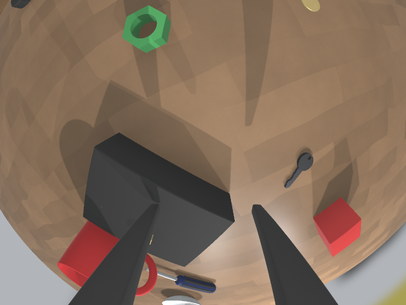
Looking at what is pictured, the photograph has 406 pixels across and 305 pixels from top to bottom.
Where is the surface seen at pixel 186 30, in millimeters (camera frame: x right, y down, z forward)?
(-13, -96, 106)

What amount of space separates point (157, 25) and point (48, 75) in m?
0.144

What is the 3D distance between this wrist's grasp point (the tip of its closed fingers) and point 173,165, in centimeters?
5.2

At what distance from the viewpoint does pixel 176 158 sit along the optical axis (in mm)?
145

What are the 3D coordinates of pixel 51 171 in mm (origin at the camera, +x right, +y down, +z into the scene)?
(-207, 27, 159)

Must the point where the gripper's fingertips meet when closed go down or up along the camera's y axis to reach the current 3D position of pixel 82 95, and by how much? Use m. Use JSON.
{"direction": "up", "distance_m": 0.095}

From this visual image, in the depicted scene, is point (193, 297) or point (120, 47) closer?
point (120, 47)

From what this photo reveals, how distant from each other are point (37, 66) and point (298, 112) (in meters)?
0.295

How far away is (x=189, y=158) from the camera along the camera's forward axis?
0.145 metres

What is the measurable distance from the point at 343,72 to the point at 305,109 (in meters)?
0.065

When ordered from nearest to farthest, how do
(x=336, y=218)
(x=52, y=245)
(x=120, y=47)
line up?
1. (x=120, y=47)
2. (x=336, y=218)
3. (x=52, y=245)

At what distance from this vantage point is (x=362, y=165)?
14.3 centimetres

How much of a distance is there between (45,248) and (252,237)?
0.559 meters

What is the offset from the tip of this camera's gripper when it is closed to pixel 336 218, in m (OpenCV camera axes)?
(0.160, 0.041, 0.033)

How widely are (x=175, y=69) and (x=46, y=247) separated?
55.1 centimetres

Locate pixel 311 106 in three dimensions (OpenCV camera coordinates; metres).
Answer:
(0.099, -0.041, 0.124)

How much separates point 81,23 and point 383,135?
0.382 metres

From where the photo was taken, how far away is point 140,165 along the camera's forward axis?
11.7cm

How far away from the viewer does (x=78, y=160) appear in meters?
0.150

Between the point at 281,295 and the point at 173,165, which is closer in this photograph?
the point at 281,295

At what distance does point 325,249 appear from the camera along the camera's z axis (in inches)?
8.01

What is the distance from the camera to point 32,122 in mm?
133

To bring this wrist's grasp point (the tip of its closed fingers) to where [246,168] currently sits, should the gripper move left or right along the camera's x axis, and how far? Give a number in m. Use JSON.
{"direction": "right", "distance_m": 0.038}

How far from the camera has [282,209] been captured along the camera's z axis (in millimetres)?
165

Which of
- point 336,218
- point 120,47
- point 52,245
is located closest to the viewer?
point 120,47

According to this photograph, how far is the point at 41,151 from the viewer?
0.148m

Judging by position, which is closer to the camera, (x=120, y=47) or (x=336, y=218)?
(x=120, y=47)
